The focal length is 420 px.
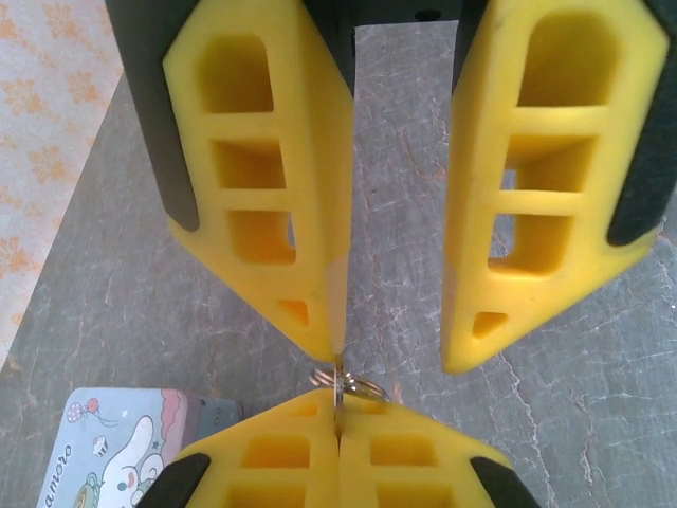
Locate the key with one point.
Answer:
(339,381)

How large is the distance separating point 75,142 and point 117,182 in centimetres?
13.6

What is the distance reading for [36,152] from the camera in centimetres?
58.3

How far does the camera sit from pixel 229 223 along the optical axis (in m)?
0.07

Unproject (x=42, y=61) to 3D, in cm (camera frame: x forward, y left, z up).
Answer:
(59.7, 42.1, 28.0)

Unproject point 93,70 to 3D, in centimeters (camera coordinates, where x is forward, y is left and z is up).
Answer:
(66.5, 38.7, 29.8)

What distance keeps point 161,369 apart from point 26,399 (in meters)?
0.20

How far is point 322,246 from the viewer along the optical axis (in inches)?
2.68

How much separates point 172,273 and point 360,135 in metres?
0.25

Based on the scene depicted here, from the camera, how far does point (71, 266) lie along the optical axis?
1.778 feet

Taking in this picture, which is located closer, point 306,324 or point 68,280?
point 306,324

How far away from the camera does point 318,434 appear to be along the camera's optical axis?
0.07m

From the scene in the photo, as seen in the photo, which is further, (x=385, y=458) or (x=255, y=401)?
(x=255, y=401)

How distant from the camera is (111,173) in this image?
0.59 meters

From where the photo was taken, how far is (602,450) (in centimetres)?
25.2

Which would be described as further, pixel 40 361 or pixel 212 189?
pixel 40 361

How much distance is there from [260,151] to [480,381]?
0.900 feet

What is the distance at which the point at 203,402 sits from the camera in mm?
317
